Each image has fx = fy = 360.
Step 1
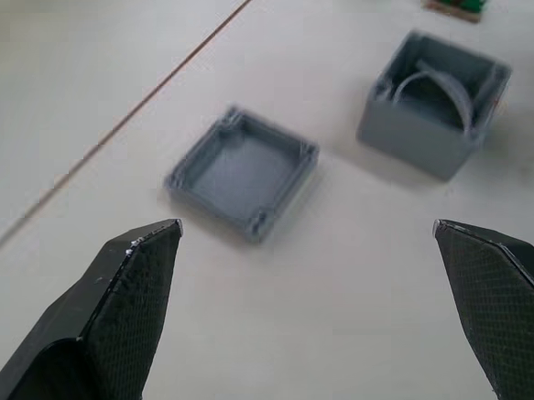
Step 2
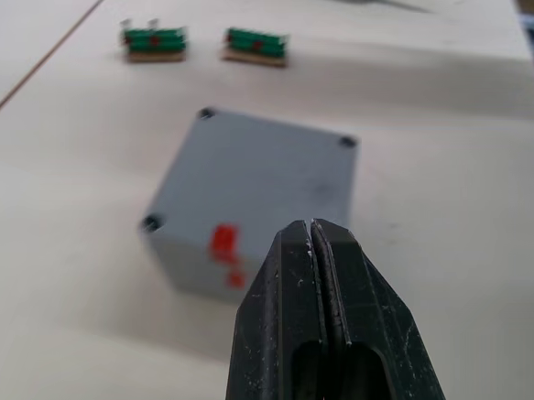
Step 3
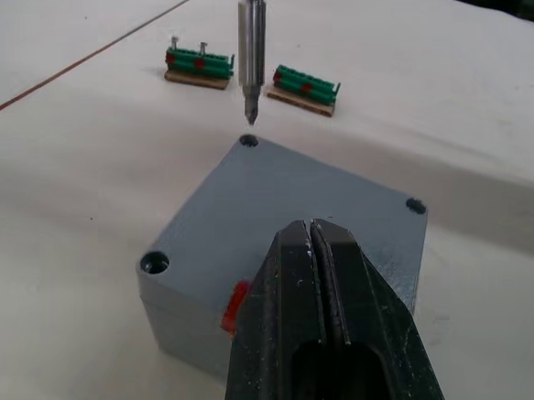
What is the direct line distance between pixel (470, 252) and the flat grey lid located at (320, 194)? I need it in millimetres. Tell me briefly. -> About 121mm apart.
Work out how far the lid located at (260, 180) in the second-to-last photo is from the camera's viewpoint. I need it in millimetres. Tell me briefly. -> Its depth is about 146mm.
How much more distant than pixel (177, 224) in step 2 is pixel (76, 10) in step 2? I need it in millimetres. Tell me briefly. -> By about 178mm.
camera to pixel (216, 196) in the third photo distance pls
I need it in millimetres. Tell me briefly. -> 128mm.
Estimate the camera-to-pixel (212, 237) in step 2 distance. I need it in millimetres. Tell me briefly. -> The depth is 130mm.
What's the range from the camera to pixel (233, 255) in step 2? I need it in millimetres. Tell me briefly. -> 128mm, roughly.
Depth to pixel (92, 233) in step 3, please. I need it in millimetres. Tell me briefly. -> 170mm or so.
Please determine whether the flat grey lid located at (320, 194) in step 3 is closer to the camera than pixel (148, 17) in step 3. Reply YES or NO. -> YES
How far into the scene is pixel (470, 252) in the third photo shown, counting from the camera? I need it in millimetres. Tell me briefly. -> 201mm, roughly.
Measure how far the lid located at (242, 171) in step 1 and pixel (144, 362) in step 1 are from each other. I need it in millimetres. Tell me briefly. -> They're about 169mm apart.
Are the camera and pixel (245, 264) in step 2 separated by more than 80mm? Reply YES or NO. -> YES
